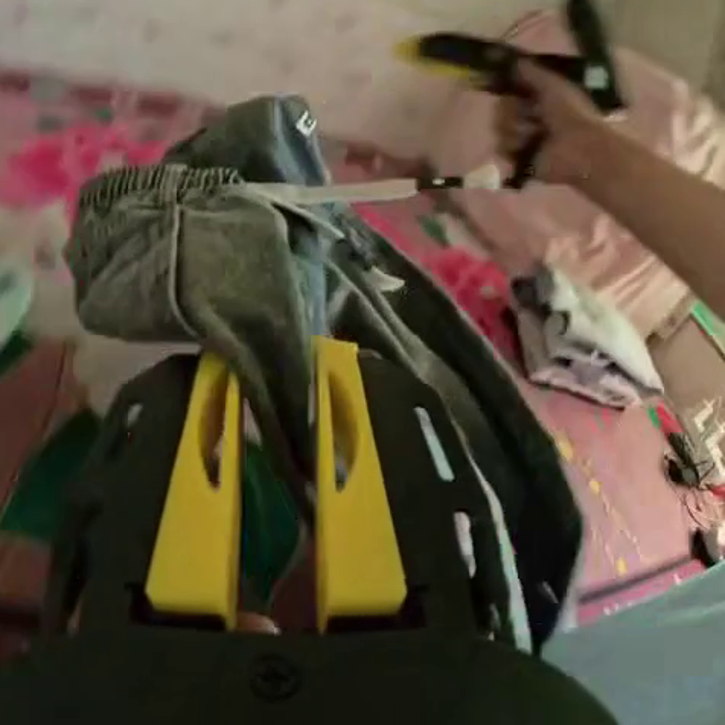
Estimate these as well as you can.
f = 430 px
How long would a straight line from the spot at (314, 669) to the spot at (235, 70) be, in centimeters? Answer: 178 centimeters
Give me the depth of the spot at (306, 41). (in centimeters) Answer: 134 centimeters
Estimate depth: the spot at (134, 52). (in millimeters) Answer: 1149 millimeters
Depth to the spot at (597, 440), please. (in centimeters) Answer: 91 centimeters
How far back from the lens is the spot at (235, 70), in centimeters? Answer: 134 centimeters
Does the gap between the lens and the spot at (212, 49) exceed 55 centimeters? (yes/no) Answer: yes
